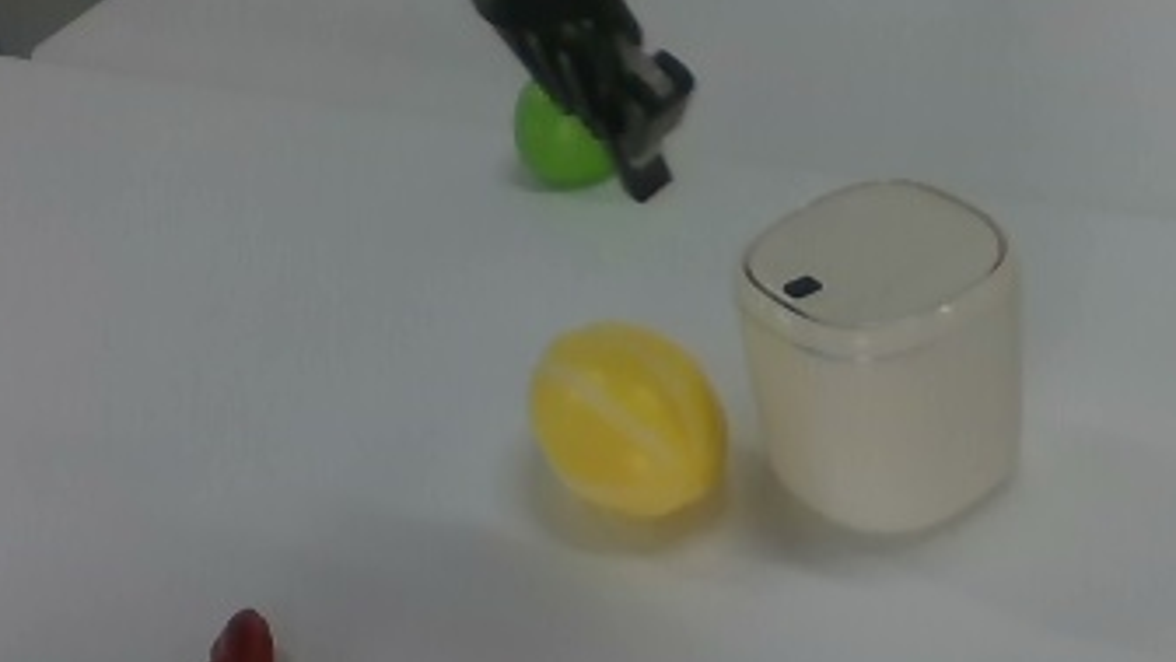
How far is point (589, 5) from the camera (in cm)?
88.4
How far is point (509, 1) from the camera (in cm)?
87.8
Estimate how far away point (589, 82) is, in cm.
92.5
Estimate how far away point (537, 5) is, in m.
0.878
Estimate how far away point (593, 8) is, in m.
0.885
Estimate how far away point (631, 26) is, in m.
0.898
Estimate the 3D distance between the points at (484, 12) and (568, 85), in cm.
6.9
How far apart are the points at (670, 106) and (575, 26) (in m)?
0.053
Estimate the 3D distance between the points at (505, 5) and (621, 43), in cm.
5.3
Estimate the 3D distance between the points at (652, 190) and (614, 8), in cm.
11.7
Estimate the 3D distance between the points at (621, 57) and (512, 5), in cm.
5.3
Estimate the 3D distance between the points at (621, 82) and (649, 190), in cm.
7.3
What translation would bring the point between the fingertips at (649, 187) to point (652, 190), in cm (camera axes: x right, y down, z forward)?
0.2, 0.2, -1.7
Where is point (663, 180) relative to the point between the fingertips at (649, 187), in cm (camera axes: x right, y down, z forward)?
0.7, -0.3, -1.6
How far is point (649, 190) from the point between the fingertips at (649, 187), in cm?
1.9
